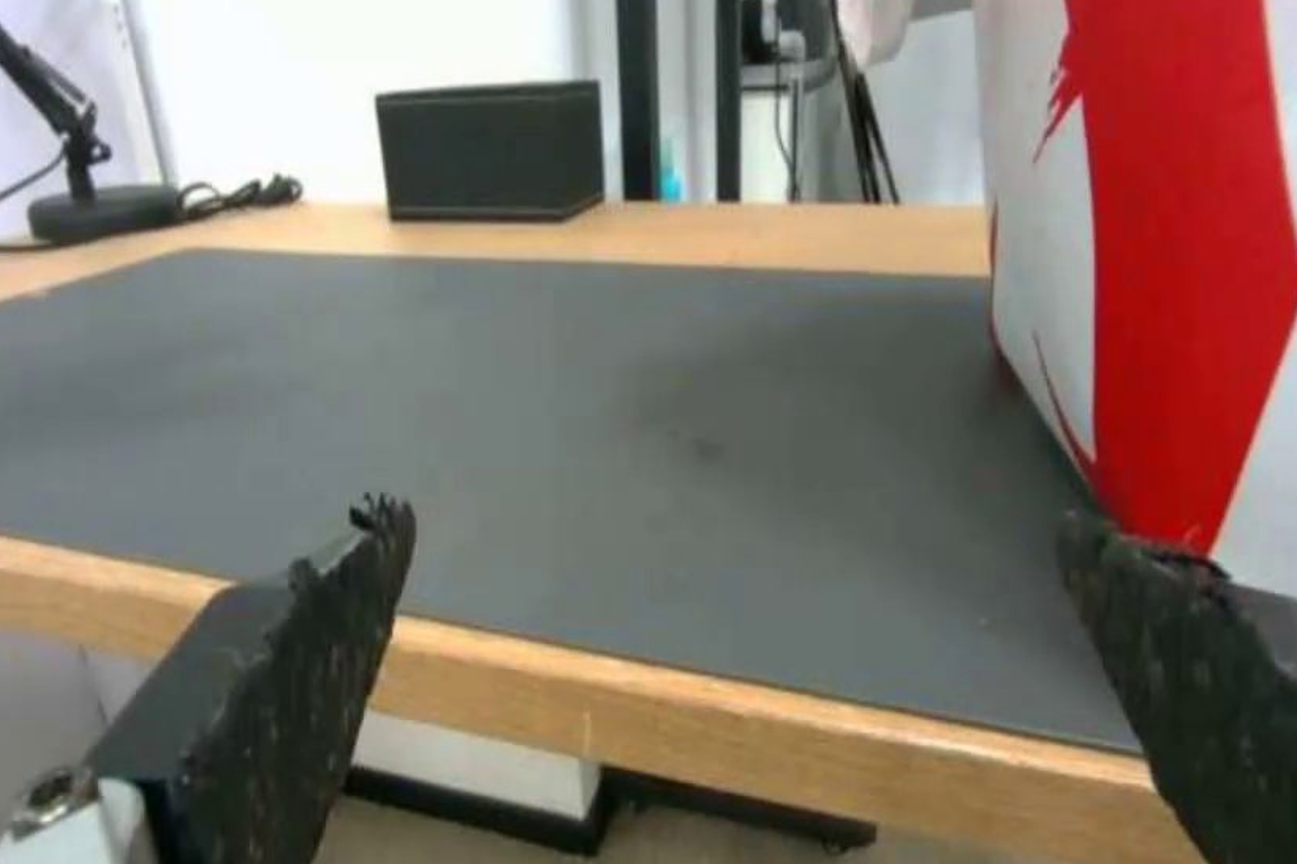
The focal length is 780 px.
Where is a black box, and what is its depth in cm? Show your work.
Location: (470, 152)
Edges: (383, 160), (602, 148)
Size in the image = √((602 − 383)² + (160 − 148)²) = 219 px
Real size ≈ 22.5 cm
Depth = focal length × real size / size in the image = 780 × 22.5 / 219 = 80.1 cm
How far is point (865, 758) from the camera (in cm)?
21.4
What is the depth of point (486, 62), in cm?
86.6
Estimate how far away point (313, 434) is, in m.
0.380
